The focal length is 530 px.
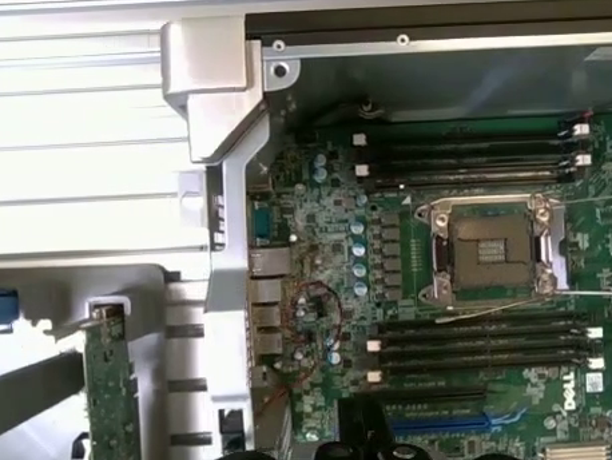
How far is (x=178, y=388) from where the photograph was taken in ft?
1.241

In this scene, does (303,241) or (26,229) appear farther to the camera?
(26,229)

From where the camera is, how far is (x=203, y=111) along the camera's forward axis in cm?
21.9

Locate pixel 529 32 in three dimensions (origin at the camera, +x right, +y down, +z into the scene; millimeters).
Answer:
(92, -81, 219)

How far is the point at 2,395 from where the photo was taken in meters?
0.280

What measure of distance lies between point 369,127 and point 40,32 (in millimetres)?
251

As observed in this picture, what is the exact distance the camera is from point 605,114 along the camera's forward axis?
363 mm

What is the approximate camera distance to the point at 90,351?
298 mm

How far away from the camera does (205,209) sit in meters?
0.230

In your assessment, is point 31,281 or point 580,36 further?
point 31,281

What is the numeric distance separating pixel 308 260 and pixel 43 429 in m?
0.225

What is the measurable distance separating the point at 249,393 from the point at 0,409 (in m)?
0.158

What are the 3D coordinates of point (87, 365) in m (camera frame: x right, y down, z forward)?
(-0.124, 0.077, 0.296)

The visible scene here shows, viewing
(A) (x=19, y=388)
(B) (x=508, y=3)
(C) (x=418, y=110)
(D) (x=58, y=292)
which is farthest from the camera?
(D) (x=58, y=292)

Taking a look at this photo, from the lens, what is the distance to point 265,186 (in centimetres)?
34.2

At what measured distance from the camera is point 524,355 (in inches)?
13.82

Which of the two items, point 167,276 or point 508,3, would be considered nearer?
point 508,3

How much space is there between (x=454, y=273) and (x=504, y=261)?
3.5cm

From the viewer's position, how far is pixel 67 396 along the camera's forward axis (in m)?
0.355

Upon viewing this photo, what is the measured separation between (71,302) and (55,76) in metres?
0.166

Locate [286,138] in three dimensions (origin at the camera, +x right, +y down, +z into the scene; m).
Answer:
(-0.013, -0.063, 0.368)

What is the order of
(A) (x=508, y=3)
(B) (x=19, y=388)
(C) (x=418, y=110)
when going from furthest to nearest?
(C) (x=418, y=110) → (B) (x=19, y=388) → (A) (x=508, y=3)

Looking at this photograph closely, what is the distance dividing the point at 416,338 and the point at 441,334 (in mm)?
18
